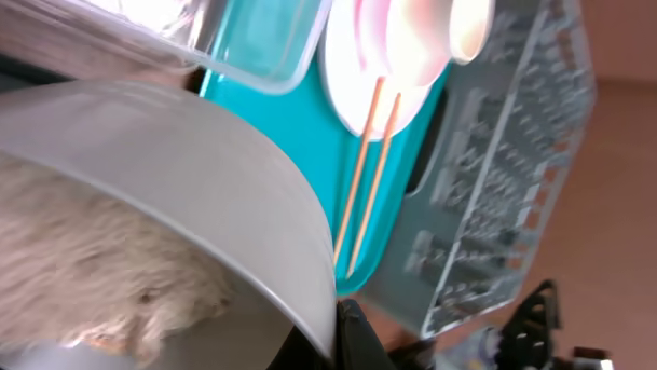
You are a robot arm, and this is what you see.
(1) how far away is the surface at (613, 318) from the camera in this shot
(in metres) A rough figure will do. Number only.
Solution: 1.03
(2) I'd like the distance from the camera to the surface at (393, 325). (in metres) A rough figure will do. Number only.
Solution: 0.58
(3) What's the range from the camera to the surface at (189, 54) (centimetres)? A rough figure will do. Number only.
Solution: 22
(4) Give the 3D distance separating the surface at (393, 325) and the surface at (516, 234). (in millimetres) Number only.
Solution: 441
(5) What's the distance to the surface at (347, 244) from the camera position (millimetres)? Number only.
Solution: 431
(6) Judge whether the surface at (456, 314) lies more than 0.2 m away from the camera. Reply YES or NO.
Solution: YES
